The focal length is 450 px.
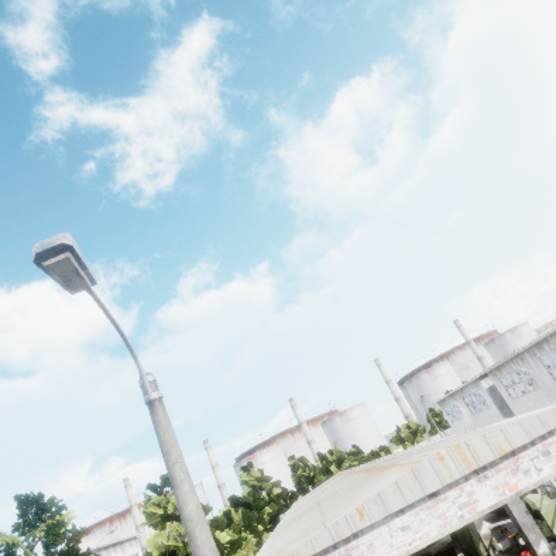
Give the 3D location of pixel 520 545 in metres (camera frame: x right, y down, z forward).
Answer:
(11.14, 12.38, 20.95)

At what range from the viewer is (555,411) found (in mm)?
12448

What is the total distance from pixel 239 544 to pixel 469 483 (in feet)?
48.1

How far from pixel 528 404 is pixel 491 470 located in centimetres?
3138

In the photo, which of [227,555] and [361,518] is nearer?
[361,518]

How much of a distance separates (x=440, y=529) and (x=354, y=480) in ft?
36.3

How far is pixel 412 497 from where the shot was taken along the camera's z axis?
38.8 ft

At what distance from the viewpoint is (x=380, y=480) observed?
47.3 ft

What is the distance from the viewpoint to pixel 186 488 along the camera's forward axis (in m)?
6.28

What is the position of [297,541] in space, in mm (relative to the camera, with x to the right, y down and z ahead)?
(543, 7728, 13203)

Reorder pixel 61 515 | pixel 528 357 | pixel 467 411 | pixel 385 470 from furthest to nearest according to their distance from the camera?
pixel 467 411
pixel 528 357
pixel 385 470
pixel 61 515

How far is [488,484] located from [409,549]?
2.70 metres

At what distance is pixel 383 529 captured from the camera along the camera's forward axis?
11782 mm

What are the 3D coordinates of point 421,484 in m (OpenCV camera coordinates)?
(3.76, 5.47, 11.92)

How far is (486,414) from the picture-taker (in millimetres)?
47676

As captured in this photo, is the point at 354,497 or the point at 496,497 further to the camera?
the point at 354,497

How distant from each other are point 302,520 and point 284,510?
3280 cm

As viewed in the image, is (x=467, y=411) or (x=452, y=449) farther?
(x=467, y=411)

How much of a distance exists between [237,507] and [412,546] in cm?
3250

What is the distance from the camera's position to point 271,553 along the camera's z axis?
1441 cm

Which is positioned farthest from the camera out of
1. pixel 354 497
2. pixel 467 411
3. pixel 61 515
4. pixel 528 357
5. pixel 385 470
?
pixel 467 411

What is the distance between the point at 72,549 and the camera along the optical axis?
1105 centimetres

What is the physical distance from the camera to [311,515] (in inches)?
740
